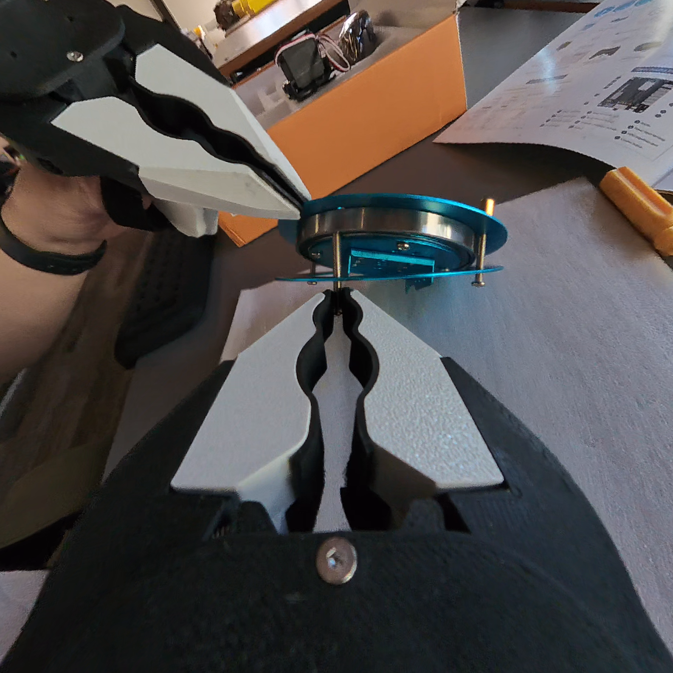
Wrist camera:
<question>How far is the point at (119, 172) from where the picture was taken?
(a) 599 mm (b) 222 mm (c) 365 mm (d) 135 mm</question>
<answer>d</answer>
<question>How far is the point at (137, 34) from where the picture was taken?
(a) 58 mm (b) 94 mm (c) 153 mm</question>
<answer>c</answer>
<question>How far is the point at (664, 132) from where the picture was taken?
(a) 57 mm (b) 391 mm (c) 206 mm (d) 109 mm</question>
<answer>c</answer>
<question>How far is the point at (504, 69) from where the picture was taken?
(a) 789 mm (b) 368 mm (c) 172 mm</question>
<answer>b</answer>
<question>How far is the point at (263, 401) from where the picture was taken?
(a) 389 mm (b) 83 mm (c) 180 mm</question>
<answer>b</answer>
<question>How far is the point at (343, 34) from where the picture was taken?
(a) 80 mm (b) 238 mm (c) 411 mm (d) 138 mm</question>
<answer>c</answer>
